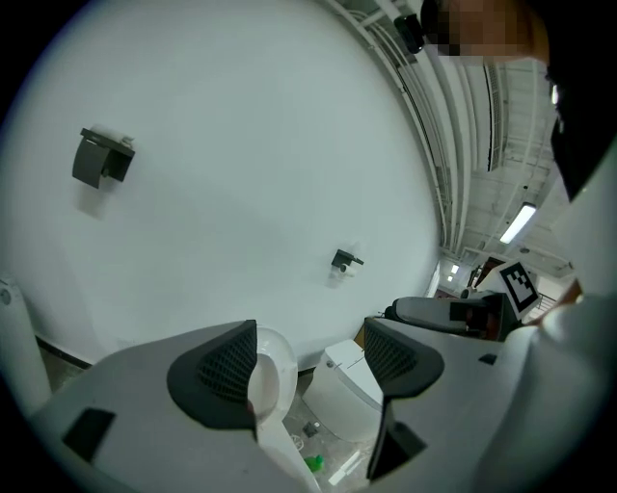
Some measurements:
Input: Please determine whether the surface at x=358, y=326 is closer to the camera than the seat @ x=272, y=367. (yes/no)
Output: No
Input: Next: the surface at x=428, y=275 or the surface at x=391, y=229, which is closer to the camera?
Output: The surface at x=391, y=229
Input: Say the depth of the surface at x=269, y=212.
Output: 0.54 meters
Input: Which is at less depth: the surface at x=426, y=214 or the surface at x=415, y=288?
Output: The surface at x=426, y=214
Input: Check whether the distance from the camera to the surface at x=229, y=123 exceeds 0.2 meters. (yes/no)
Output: Yes
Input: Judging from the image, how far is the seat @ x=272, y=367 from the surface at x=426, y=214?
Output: 2.31 meters
